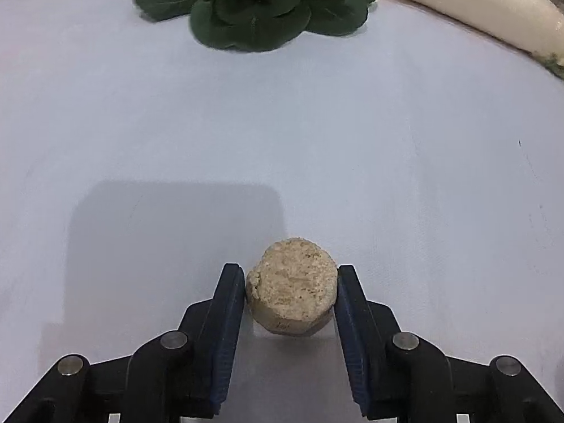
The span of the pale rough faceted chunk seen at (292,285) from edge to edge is 29 mm.
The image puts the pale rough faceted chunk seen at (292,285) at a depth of 109 mm.
